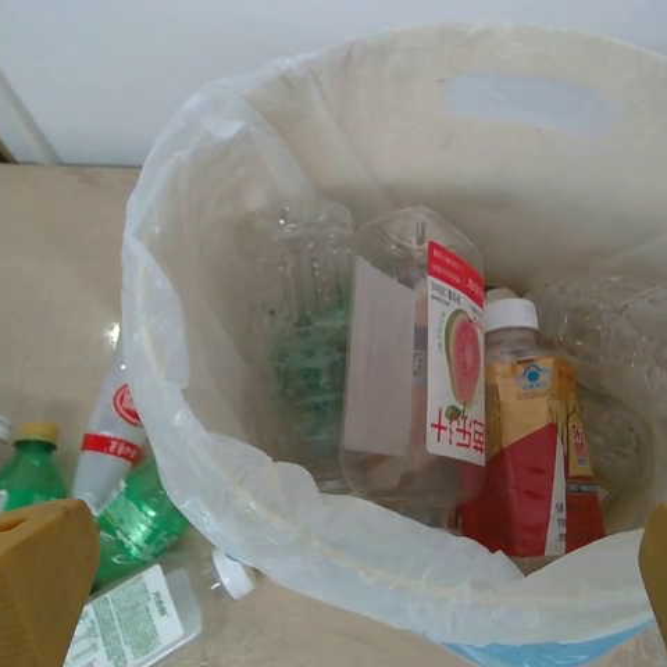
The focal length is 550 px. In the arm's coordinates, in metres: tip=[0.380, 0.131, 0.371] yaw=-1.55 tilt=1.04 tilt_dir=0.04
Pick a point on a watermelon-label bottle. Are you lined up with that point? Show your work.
Watermelon-label bottle: at (409, 361)
Going straight down, the gripper lands at: (378, 578)
Offset right in the picture ~ 0.013 m
Offset up in the picture ~ 0.097 m
Picture right, in the arm's axes = (cos(yaw), sin(yaw)) = (cos(-1.55), sin(-1.55)) = (0.021, -1.000)
Picture up, in the arm's axes = (-sin(yaw), cos(yaw)) = (1.000, 0.021)
Move = offset right * picture right + offset up * picture up = 0.013 * (0.021, -1.000) + 0.097 * (1.000, 0.021) = (0.097, -0.011) m
New position = tip + move = (0.380, 0.131) + (0.097, -0.011) = (0.477, 0.120) m
Length of the move = sqrt(0.097**2 + (-0.011)**2) = 0.098 m
Lined up (within 0.02 m)? 0.098 >= 0.02, so no
